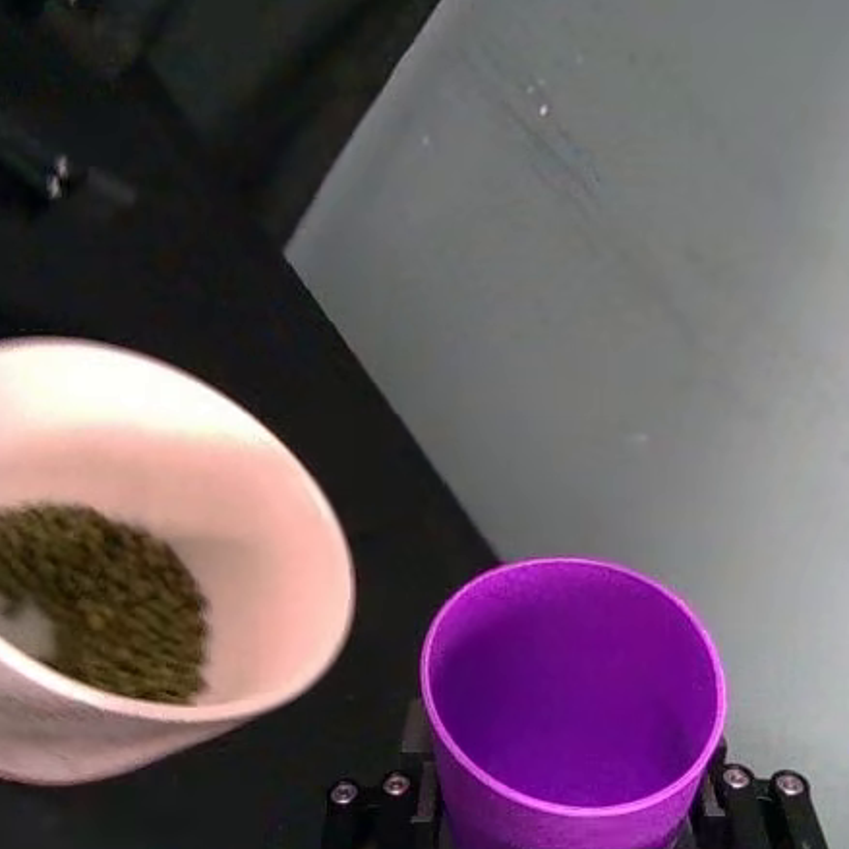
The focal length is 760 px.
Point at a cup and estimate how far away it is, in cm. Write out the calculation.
Position in the image: (35, 420)
Edges: (120, 351), (120, 772)
Size in the image = 772 − 351 = 421 px
True size ≈ 13.1 cm
Depth = focal length × true size ÷ size in the image = 760 × 13.1 ÷ 421 = 23.6 cm
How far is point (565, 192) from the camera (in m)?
0.78
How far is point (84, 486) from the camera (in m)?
0.27
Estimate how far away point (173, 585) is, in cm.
28.3
